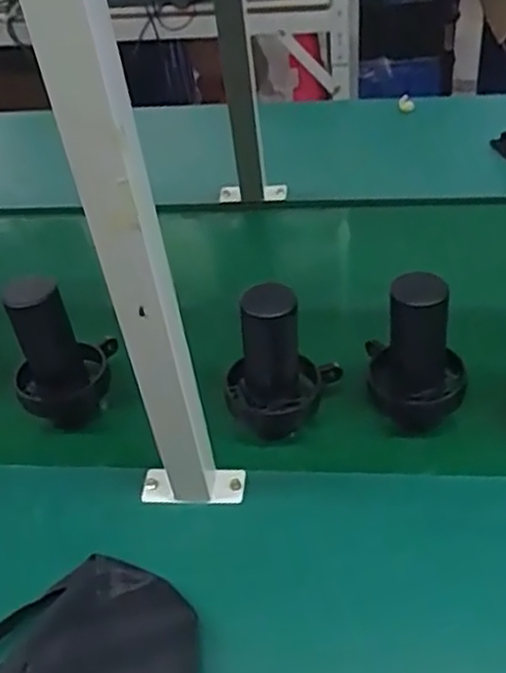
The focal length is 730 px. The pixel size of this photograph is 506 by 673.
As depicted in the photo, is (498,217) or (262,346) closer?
(262,346)

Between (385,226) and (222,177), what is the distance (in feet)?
1.146

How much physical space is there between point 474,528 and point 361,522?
104mm

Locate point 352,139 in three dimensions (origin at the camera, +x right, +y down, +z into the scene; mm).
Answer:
(179, -353, 1320)

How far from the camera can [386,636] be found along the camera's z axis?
611mm

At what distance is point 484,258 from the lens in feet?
3.723

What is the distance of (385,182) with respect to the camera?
1.264m

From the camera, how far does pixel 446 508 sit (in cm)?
68.2

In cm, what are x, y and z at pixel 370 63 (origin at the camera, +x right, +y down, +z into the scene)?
(44.3, -102.0, 276.5)

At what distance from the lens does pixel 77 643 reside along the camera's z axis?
1.796 ft

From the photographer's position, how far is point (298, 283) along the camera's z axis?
1.766 metres

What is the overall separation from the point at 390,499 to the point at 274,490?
0.112 meters

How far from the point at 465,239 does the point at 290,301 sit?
1.797 ft

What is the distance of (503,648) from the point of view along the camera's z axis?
595 mm

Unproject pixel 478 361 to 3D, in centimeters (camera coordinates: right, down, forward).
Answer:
(26.3, 2.9, 84.3)

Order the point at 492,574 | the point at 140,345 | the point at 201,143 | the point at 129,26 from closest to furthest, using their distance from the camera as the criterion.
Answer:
the point at 140,345, the point at 492,574, the point at 201,143, the point at 129,26

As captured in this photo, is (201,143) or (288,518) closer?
(288,518)

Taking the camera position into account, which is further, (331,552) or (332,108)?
(332,108)

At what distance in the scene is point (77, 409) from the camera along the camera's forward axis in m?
0.812

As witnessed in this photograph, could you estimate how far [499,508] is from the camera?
674 mm

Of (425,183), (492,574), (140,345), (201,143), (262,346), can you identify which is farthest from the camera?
(201,143)

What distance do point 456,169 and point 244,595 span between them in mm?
856

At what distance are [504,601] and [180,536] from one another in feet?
0.980
